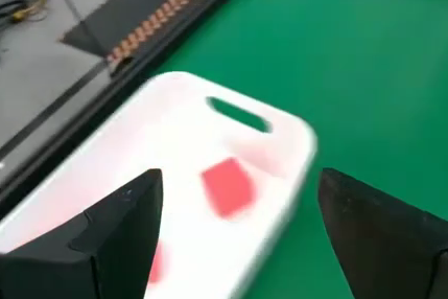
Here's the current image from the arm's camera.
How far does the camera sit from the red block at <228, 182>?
0.262 m
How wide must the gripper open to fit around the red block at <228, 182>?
0.036 m
